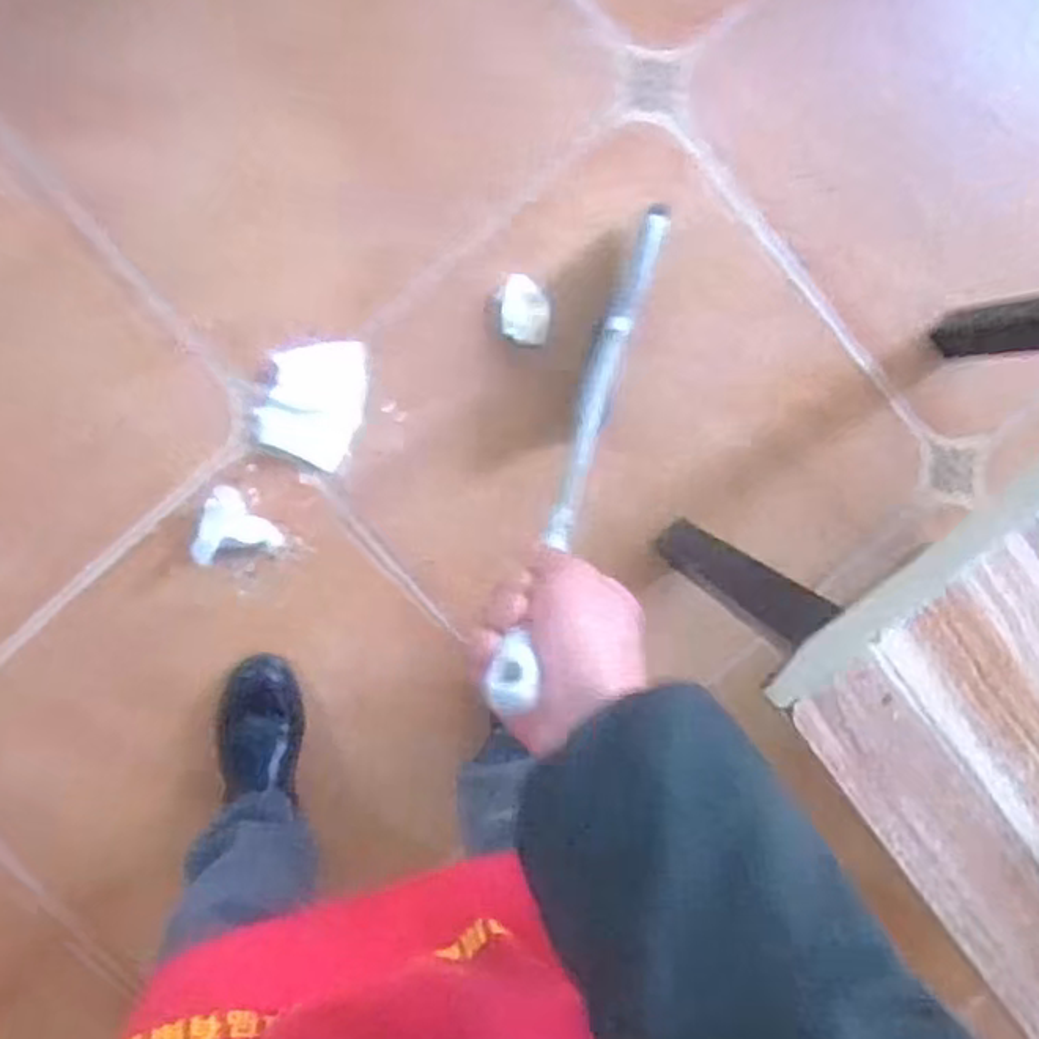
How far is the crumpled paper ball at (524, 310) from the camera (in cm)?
118.8
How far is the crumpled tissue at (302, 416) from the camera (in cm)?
117.8
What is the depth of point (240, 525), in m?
1.147
